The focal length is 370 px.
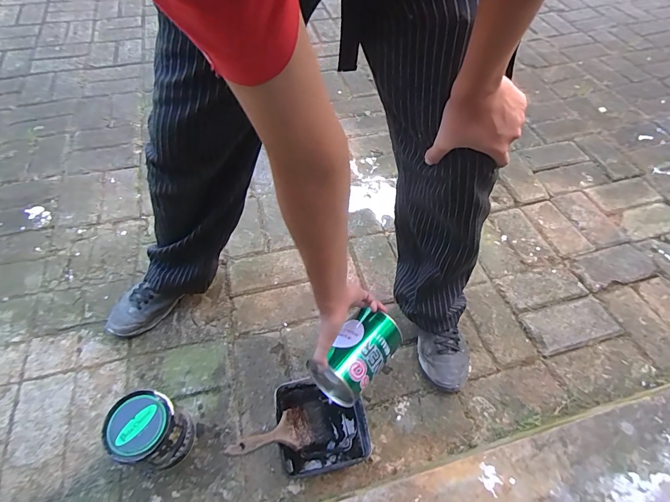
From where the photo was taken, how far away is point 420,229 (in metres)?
0.65

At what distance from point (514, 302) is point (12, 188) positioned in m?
1.40

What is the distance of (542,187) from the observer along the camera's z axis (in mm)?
1152

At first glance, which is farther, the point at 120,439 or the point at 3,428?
the point at 3,428

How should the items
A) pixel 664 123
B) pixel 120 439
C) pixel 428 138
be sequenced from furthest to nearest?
pixel 664 123, pixel 120 439, pixel 428 138

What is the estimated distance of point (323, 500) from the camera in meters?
0.65

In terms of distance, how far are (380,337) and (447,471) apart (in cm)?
21.0

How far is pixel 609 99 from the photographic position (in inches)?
55.68

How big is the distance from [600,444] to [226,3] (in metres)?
0.71

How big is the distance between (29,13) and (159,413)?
204.7 centimetres

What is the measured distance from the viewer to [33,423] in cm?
70.7

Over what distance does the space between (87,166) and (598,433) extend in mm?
1394

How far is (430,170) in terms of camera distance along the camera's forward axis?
0.51 m

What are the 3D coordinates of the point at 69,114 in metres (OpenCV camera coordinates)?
(-0.929, -0.476, 1.310)

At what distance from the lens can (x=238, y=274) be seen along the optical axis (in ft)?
3.04

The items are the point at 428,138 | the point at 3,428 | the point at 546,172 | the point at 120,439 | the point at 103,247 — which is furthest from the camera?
the point at 546,172

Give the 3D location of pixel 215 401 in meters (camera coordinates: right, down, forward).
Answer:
(-0.237, 0.299, 0.741)

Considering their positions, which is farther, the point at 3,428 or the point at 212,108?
the point at 3,428

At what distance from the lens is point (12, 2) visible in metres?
1.75

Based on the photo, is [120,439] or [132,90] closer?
[120,439]

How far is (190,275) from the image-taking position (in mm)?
787

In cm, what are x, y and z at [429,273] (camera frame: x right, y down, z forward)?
(17.3, 4.1, 68.4)

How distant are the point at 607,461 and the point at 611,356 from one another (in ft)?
1.12
